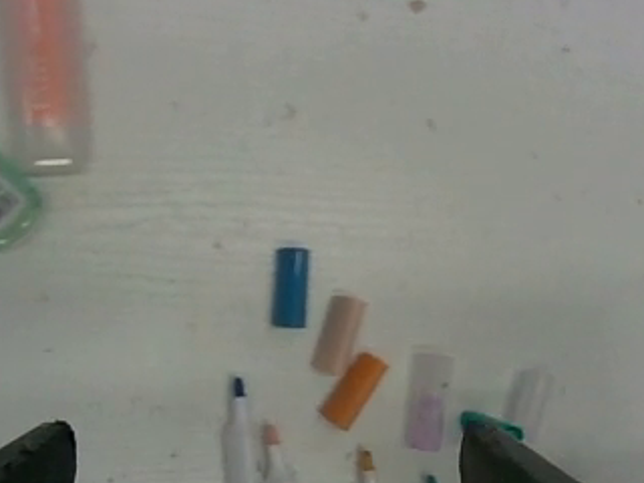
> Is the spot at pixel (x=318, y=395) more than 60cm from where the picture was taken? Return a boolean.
false
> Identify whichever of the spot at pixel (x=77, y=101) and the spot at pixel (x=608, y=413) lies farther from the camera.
the spot at pixel (x=608, y=413)
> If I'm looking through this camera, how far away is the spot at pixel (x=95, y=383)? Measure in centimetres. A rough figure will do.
28cm
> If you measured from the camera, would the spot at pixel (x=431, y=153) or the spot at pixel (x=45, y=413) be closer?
the spot at pixel (x=45, y=413)
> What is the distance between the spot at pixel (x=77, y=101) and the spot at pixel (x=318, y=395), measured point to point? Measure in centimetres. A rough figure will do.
14cm
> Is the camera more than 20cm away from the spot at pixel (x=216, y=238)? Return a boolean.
true
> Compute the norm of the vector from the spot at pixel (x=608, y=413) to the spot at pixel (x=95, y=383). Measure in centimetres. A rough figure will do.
22cm
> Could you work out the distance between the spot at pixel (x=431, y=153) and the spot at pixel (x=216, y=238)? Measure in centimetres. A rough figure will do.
10cm
